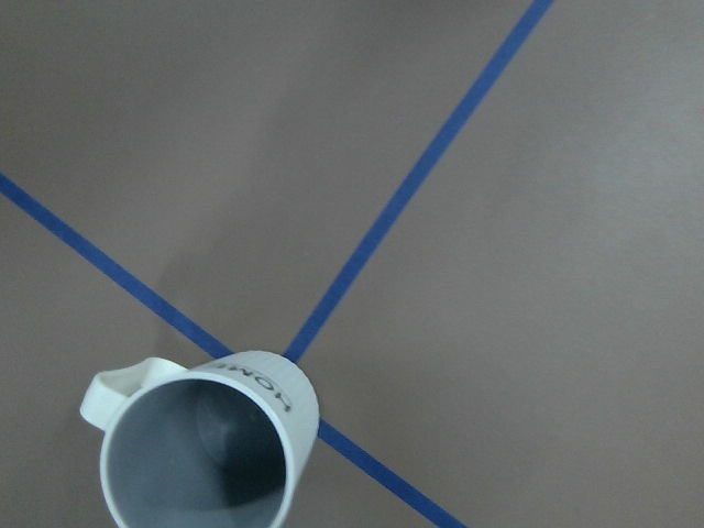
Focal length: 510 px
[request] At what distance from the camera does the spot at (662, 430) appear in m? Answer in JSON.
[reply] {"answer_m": 0.282}
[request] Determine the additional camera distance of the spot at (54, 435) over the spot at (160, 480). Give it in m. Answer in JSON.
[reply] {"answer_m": 0.064}
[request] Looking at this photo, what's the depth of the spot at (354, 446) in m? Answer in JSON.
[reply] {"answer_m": 0.296}
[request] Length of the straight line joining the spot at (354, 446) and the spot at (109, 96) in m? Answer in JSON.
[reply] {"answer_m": 0.262}
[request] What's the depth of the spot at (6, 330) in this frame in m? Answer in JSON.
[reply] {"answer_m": 0.316}
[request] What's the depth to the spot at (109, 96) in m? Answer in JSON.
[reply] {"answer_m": 0.318}
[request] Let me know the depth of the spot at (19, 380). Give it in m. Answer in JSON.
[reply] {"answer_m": 0.314}
